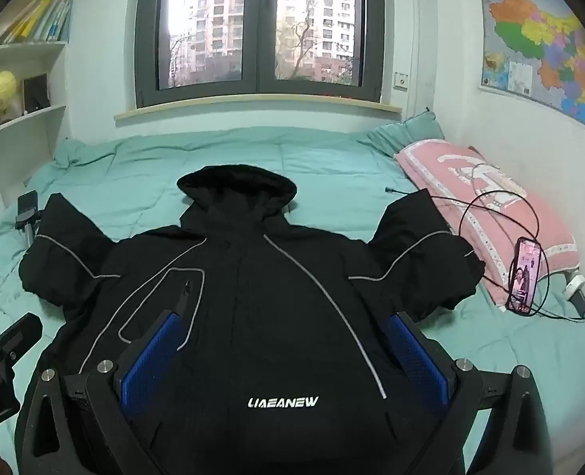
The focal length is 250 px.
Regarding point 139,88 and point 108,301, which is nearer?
point 108,301

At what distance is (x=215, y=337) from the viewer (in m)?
0.289

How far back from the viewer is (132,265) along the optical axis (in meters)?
0.383

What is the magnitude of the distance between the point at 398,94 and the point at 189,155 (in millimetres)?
1012

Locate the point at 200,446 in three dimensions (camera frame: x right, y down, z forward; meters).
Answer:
(-0.092, 0.209, 0.168)

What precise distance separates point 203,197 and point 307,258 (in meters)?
0.296

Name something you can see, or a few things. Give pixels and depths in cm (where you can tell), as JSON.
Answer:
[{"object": "lit phone", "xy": [524, 274]}, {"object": "pink pillow", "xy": [483, 200], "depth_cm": 49.6}, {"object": "black cable", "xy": [499, 210]}]

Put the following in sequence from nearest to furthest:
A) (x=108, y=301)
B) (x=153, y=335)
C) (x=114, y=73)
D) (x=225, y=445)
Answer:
(x=153, y=335) < (x=225, y=445) < (x=108, y=301) < (x=114, y=73)

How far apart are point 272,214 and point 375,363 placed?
37.6 cm

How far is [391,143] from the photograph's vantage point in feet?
2.998

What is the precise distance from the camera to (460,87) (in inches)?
30.12

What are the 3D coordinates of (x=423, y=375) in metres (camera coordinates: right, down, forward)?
(0.048, 0.050, 0.070)

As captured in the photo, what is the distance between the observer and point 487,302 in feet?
1.162

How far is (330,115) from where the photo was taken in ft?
3.479

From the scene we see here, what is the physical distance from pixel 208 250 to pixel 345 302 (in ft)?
0.849

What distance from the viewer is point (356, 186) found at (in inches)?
28.88

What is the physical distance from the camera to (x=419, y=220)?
13.74 inches

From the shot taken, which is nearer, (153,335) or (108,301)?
(153,335)
